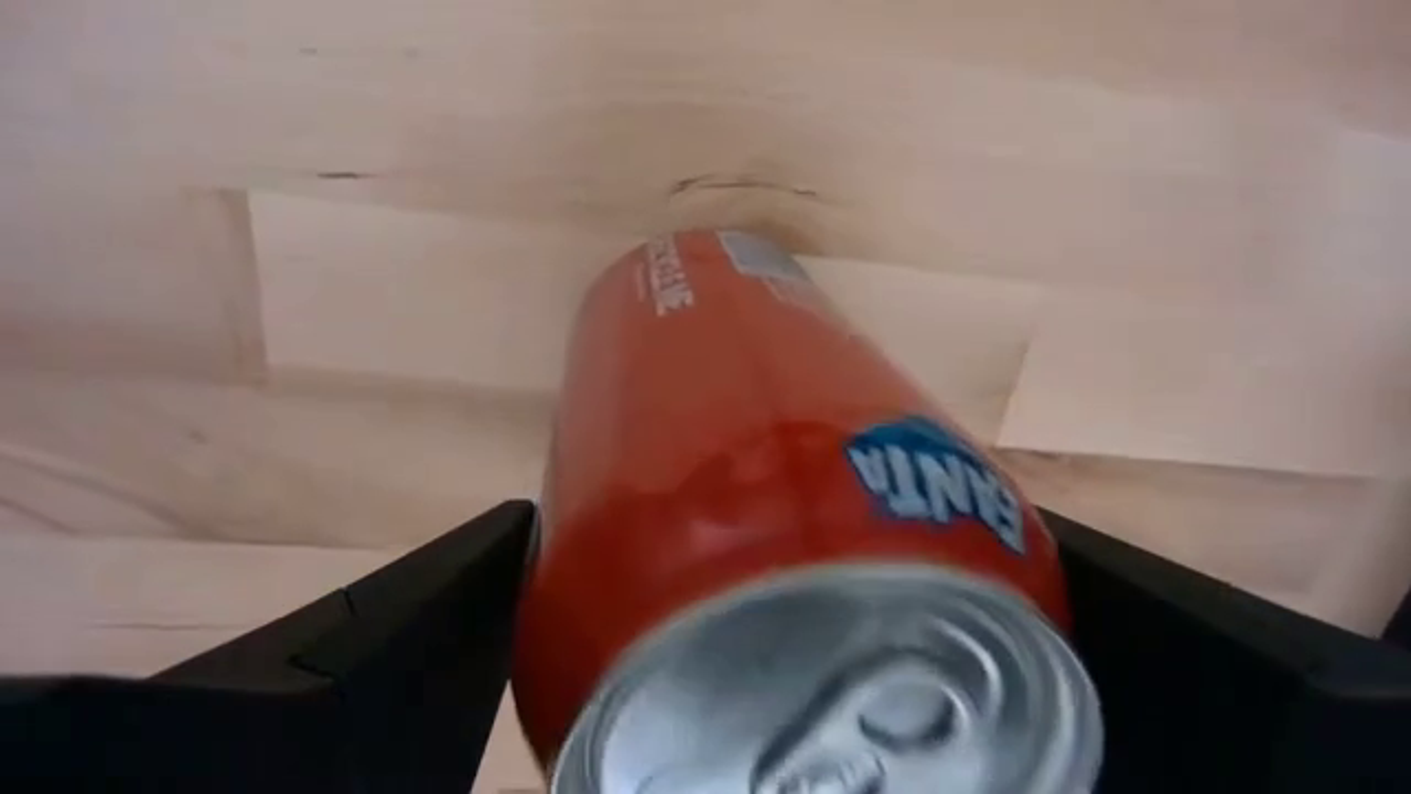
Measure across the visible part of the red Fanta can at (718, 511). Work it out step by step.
Physical size ~ 5.6 cm
Opposite edges: (541, 511), (1032, 511)
Size in the image = 1032 - 541 = 491 px
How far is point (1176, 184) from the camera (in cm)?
16.8
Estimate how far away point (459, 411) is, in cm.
17.5
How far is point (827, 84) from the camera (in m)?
0.152
